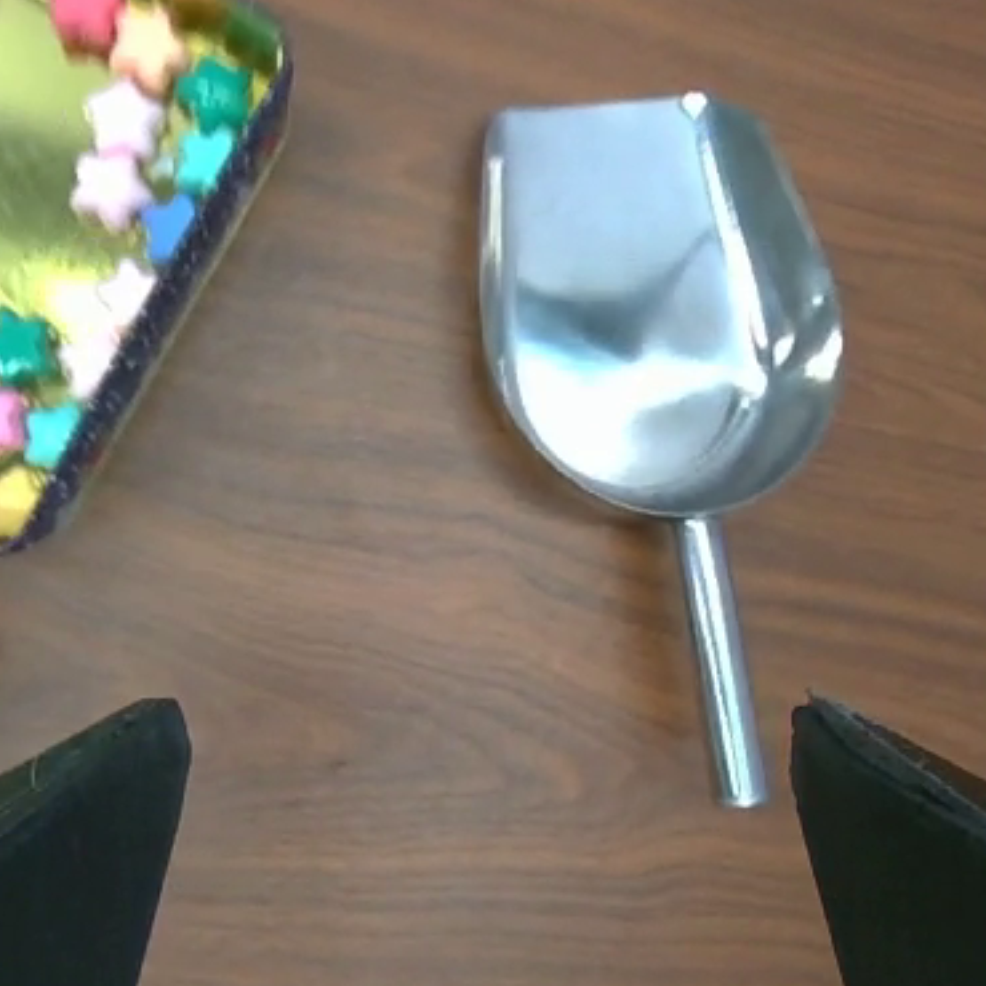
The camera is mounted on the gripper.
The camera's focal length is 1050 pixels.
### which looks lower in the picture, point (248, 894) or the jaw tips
point (248, 894)

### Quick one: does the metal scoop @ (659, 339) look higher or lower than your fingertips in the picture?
higher

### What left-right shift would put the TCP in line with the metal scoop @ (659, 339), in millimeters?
right by 57

